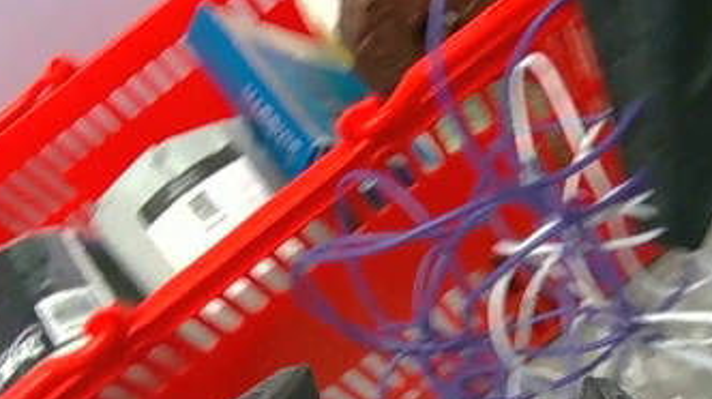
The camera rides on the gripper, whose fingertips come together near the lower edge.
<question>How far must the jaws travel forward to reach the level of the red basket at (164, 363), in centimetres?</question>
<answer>15.0 centimetres</answer>
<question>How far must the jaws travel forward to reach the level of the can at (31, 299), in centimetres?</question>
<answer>18.1 centimetres</answer>
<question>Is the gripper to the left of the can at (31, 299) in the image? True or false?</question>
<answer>false</answer>
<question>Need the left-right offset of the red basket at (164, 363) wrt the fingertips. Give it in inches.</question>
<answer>left 5.8 inches</answer>
